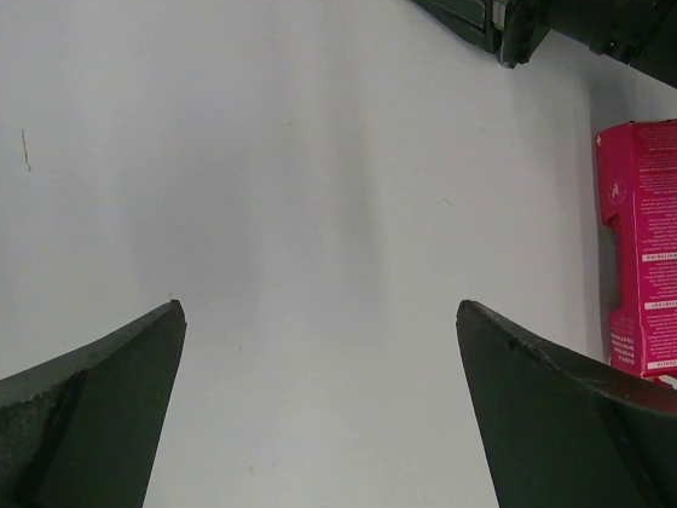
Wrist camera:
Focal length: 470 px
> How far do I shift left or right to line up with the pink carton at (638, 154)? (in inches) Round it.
Laterally, the pink carton lies away from the gripper tips by 8 in right.
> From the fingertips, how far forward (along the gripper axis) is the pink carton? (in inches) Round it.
Ignoring sideways offset, the pink carton is ahead of the fingertips along the tool axis by 6 in.
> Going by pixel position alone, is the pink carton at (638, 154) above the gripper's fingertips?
Yes.
